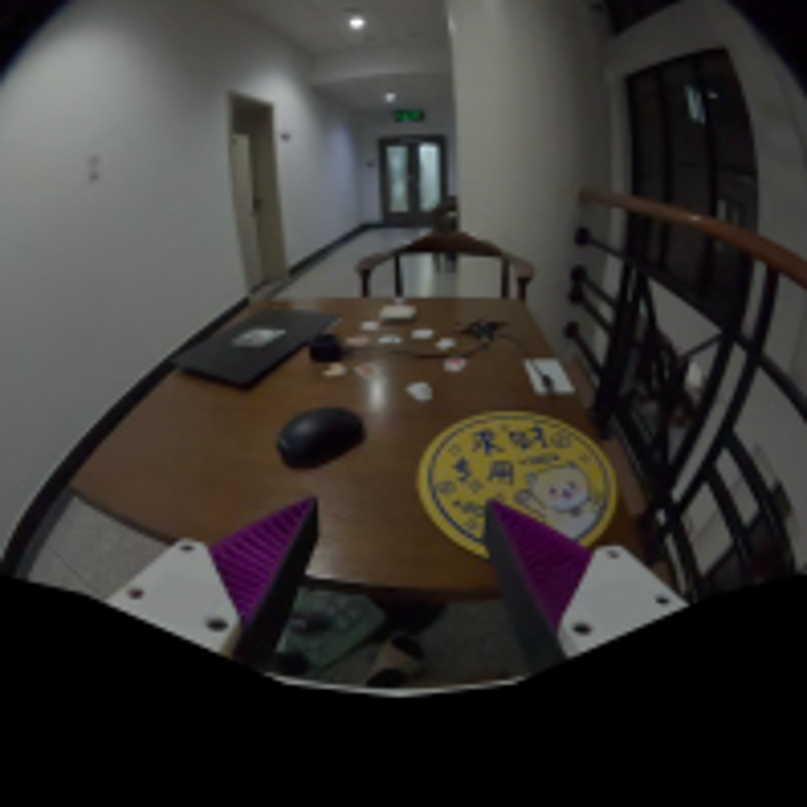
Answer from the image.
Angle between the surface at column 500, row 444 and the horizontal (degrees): 1
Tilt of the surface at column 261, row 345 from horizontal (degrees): 1
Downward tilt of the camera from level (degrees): 35
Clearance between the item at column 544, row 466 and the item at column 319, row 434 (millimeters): 77
